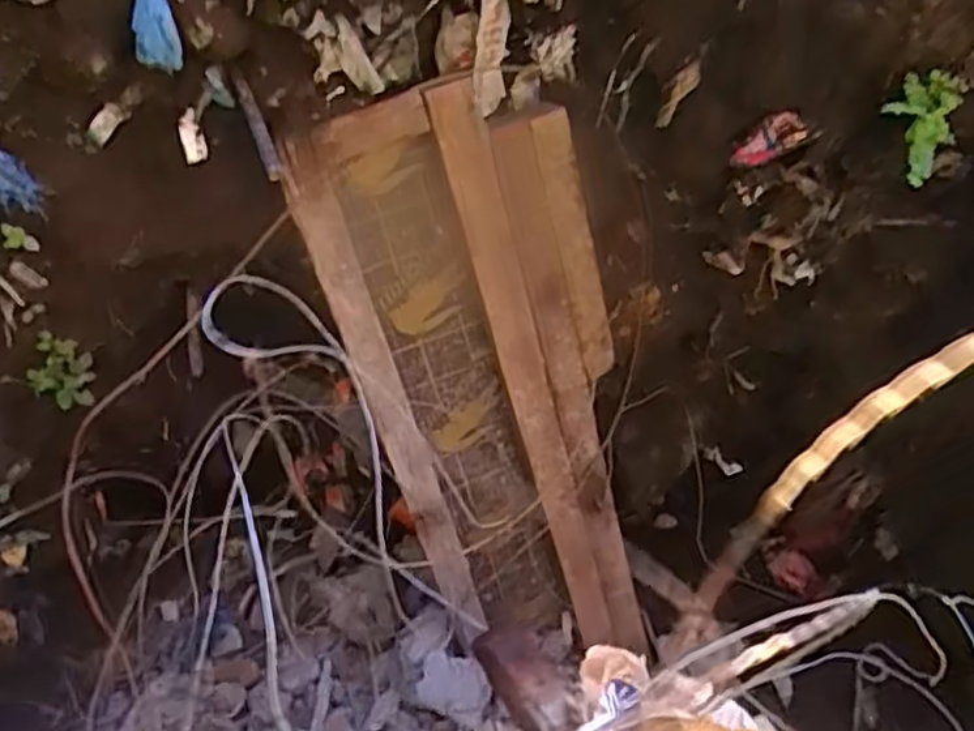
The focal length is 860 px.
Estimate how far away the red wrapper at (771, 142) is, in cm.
83.9
